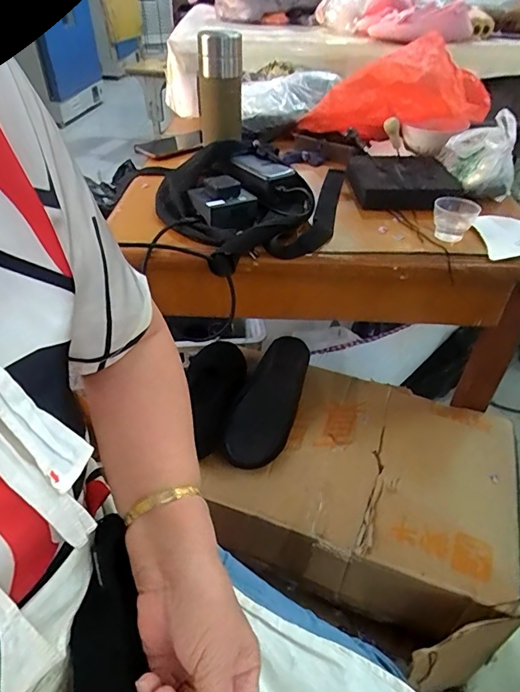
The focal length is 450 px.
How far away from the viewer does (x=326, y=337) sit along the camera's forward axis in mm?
1237

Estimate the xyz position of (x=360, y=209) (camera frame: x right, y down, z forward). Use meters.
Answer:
(0.149, -0.203, 0.668)

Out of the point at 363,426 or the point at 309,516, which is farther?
the point at 363,426

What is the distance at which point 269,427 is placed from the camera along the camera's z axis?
69.2 cm

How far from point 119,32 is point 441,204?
240.4 centimetres

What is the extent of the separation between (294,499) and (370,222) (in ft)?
1.33

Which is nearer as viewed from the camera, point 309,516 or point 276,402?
point 309,516

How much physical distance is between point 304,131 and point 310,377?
1.600 feet

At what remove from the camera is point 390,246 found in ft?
1.93

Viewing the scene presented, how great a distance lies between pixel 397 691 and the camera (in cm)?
33.2

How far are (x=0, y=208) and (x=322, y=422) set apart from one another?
0.57 meters

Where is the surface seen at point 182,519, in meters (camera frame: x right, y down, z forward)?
(-0.054, 0.121, 0.312)

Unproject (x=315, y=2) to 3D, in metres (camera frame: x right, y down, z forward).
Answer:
(0.151, -0.933, 1.219)

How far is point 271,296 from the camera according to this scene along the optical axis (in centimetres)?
59.9

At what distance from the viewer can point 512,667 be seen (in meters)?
0.71

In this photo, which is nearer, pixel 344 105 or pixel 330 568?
pixel 330 568

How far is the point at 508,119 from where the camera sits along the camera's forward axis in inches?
25.00

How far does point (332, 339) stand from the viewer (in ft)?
4.02

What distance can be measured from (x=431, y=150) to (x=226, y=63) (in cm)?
37.3

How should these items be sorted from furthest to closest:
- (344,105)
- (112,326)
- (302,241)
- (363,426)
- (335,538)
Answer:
(344,105) → (363,426) → (335,538) → (302,241) → (112,326)

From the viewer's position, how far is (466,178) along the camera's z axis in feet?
2.18

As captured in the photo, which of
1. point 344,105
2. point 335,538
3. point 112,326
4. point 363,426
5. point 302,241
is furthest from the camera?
point 344,105

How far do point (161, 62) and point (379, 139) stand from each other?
1886 millimetres
